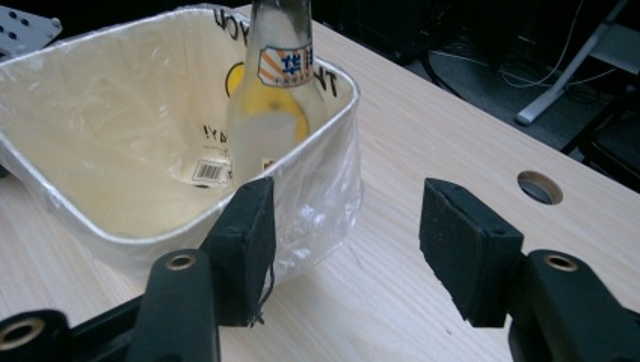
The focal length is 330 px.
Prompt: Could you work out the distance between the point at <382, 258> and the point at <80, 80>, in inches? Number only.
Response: 10.1

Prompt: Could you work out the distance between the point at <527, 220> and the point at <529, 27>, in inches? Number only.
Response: 81.5

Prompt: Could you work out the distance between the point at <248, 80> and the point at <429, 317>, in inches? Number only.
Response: 8.6

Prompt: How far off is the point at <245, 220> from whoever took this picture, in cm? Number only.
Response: 7.6

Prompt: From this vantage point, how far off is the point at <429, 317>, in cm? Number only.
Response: 25.6

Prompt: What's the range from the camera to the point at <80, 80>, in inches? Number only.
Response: 8.1

